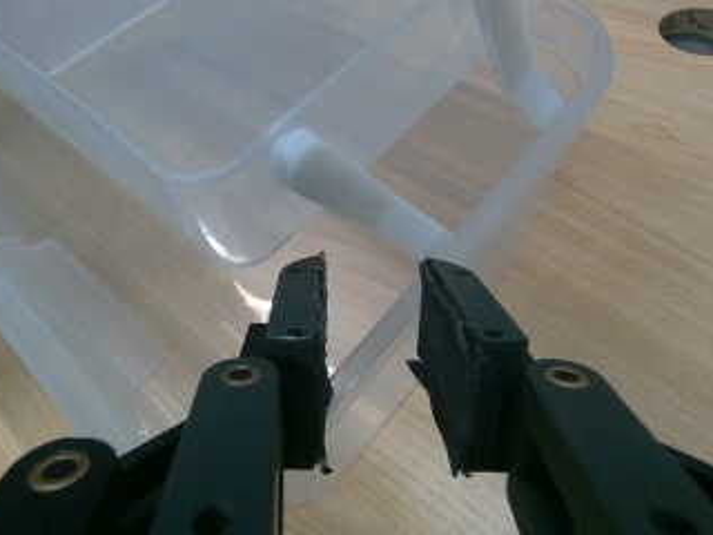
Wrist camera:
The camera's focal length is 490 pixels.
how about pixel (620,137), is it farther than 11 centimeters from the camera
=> yes
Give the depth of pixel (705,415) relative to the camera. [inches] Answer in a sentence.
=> Seen from the camera, pixel (705,415) lies at a depth of 7.5 inches.
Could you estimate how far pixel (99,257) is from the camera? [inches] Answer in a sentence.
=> Looking through the camera, pixel (99,257) is about 9.5 inches away.
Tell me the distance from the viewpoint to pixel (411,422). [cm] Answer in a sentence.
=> Looking through the camera, pixel (411,422) is about 19.4 centimeters away.
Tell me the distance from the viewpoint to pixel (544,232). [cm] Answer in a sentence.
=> From the viewpoint of this photo, pixel (544,232) is 23.9 centimeters away.
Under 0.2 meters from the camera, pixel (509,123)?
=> no
